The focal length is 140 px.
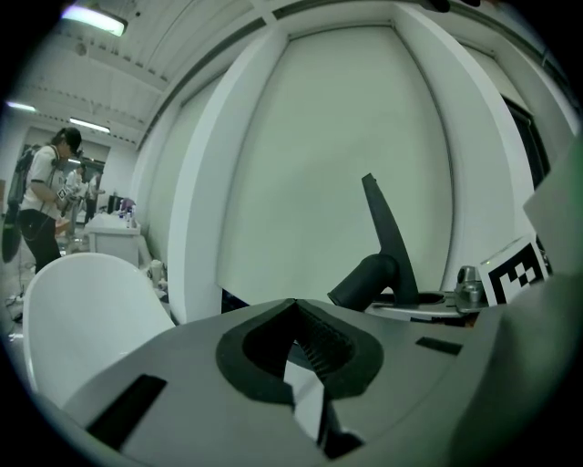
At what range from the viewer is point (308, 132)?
0.447 metres

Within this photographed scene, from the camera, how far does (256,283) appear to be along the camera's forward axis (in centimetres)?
52.2

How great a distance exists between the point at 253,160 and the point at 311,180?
296 mm

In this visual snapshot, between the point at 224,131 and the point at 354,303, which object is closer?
the point at 354,303

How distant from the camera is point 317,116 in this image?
0.433 metres

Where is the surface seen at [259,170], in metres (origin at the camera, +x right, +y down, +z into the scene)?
(-0.141, -0.262, 0.536)

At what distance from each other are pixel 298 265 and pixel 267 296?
0.600ft

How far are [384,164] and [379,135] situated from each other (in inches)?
4.29

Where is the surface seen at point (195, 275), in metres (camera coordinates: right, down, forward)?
(-0.396, 0.175, 0.479)

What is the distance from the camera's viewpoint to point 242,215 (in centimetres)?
56.5

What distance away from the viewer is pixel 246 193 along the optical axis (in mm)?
561

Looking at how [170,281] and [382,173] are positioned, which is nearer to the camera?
[382,173]

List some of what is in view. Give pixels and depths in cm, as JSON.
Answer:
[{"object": "nozzle", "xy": [387, 241], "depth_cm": 14.3}]

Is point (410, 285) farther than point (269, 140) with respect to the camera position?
No

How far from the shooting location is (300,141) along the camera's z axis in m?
0.461

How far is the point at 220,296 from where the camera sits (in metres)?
0.600

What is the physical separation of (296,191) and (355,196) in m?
0.195

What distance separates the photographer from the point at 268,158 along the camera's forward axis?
519 millimetres
